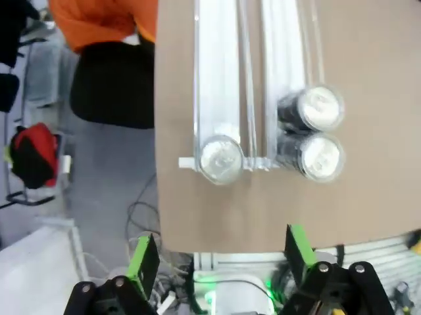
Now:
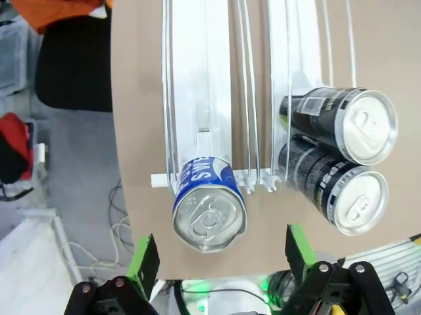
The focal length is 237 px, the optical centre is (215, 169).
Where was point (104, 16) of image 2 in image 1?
[136, 43]
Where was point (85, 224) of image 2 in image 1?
[101, 236]
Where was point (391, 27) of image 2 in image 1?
[367, 49]
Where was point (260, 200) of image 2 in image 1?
[261, 183]
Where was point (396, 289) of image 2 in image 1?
[398, 300]
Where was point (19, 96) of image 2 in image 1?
[49, 110]
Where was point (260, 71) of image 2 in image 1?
[260, 85]
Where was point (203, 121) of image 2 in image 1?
[219, 119]
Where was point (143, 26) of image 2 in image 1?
[178, 51]
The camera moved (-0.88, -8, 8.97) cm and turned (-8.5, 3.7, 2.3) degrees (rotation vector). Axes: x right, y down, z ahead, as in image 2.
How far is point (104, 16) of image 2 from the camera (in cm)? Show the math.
In image 1: (136, 43)
Lens distortion: too large to triangulate
Estimated depth ≈ 64.6 cm
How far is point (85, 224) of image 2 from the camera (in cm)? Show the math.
In image 1: (101, 236)
Lens distortion: too large to triangulate
Estimated depth ≈ 128.4 cm
